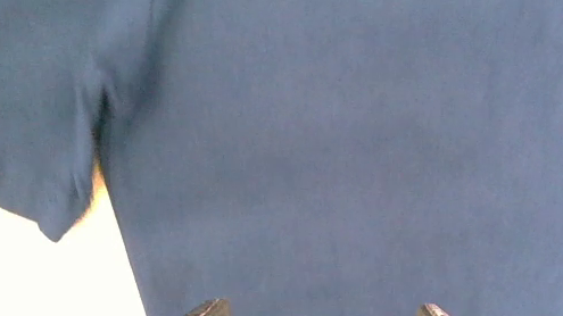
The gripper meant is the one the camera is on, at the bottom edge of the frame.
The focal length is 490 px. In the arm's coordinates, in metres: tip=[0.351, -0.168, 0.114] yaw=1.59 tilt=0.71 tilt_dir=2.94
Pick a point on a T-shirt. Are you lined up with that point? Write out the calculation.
T-shirt: at (498, 136)
Going straight down, the gripper lands at: (293, 248)
Error right in the image ≈ 0.106 m
Error up in the image ≈ 0.056 m
Image right, in the arm's axes = (cos(yaw), sin(yaw)) = (cos(1.59), sin(1.59)) = (-0.019, 1.000)
Image up, in the arm's axes = (-sin(yaw), cos(yaw)) = (-1.000, -0.019)
Move = error right × image right + error up × image up = 0.106 × (-0.019, 1.000) + 0.056 × (-1.000, -0.019) = (-0.058, 0.105) m
Target = tip + move = (0.351, -0.168) + (-0.058, 0.105) = (0.293, -0.063) m
Length of the move = √((-0.058)² + 0.105²) = 0.120 m
Lined up (within 0.02 m)? 0.120 ≥ 0.02, so no
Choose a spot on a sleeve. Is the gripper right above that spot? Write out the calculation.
Sleeve: at (3, 36)
Going straight down, the gripper lands at: (293, 248)
Error right in the image ≈ -0.121 m
Error up in the image ≈ 0.094 m
Image right, in the arm's axes = (cos(yaw), sin(yaw)) = (cos(1.59), sin(1.59)) = (-0.019, 1.000)
Image up, in the arm's axes = (-sin(yaw), cos(yaw)) = (-1.000, -0.019)
Move = error right × image right + error up × image up = -0.121 × (-0.019, 1.000) + 0.094 × (-1.000, -0.019) = (-0.092, -0.123) m
Target = tip + move = (0.351, -0.168) + (-0.092, -0.123) = (0.259, -0.291) m
Length of the move = √((-0.092)² + (-0.123)²) = 0.154 m
Lined up (within 0.02 m)? 0.154 ≥ 0.02, so no
